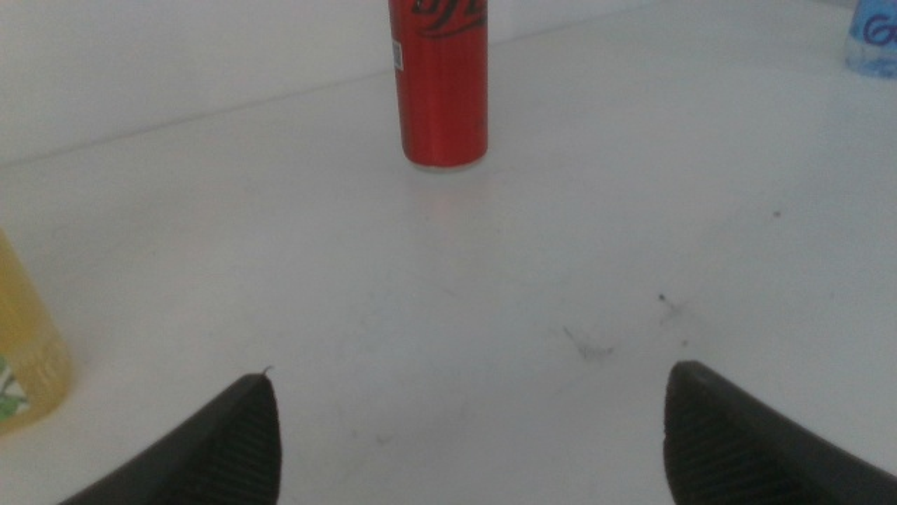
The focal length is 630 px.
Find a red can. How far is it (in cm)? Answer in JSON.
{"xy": [440, 39], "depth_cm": 34.6}
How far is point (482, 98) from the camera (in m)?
0.39
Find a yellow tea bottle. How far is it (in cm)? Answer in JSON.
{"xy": [35, 365], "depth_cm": 24.9}
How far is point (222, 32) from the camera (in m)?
0.48
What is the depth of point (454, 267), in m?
0.33
